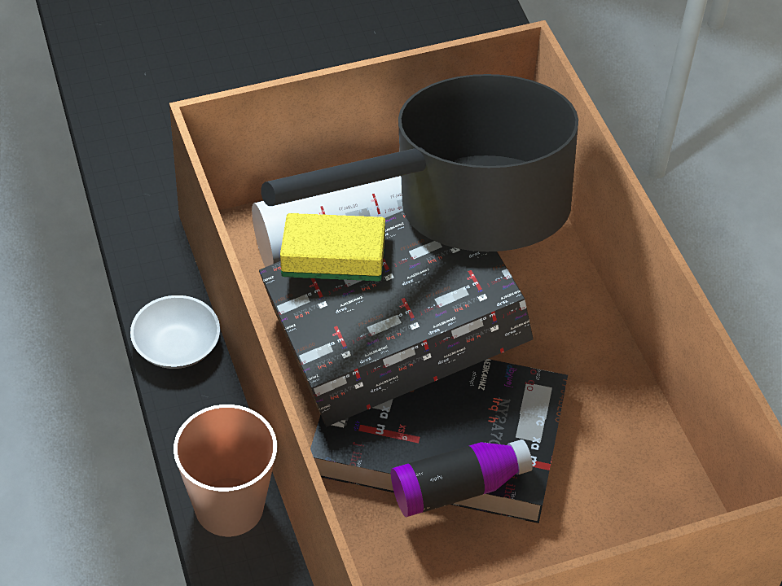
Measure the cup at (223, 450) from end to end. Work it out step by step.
Physical size ≈ 11.9 cm
Edges: (206, 529), (234, 405)
Size in pixels = √((234 − 206)² + (529 − 405)²) = 127 px
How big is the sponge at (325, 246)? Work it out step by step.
Physical size ≈ 9.6 cm
Edges: (282, 244), (384, 249)
Size in pixels = √((384 − 282)² + (249 − 244)²) = 102 px
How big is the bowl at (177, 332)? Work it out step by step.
Physical size ≈ 8.7 cm
Edges: (130, 332), (219, 332)
Size in pixels = 219 − 130 = 89 px
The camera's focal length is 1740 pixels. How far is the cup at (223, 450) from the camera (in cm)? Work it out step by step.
Distance = focal length × physical size ÷ size in pixels = 1740 × 11.9 ÷ 127 = 163.0 cm
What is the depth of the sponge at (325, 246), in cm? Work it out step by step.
Distance = focal length × physical size ÷ size in pixels = 1740 × 9.6 ÷ 102 = 163.8 cm
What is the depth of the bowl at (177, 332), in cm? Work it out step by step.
Distance = focal length × physical size ÷ size in pixels = 1740 × 8.7 ÷ 89 = 170.1 cm
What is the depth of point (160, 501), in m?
2.409
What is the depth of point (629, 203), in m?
1.679
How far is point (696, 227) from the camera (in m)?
2.757
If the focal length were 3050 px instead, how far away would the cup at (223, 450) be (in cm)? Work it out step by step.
Distance = focal length × physical size ÷ size in pixels = 3050 × 11.9 ÷ 127 = 285.8 cm
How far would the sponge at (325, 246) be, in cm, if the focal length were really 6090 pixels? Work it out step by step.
Distance = focal length × physical size ÷ size in pixels = 6090 × 9.6 ÷ 102 = 573.2 cm
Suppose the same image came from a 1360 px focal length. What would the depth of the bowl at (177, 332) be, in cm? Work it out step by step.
Distance = focal length × physical size ÷ size in pixels = 1360 × 8.7 ÷ 89 = 132.9 cm
